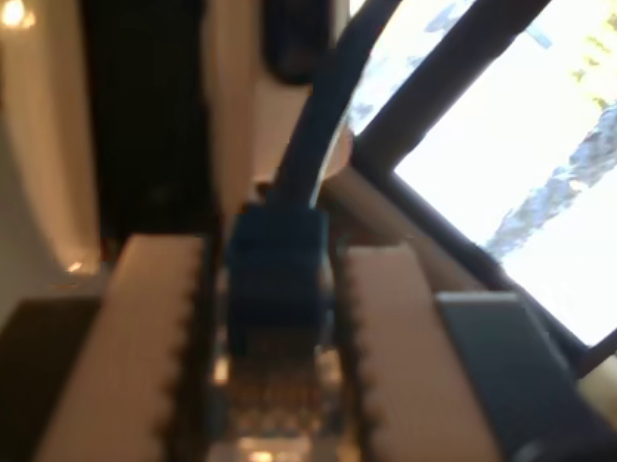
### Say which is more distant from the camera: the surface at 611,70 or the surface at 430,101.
the surface at 611,70

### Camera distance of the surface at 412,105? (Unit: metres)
approx. 2.42 metres

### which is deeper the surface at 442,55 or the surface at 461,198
the surface at 461,198

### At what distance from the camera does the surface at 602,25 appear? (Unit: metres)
approx. 3.09 metres

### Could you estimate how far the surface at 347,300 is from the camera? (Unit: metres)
approx. 0.10 metres

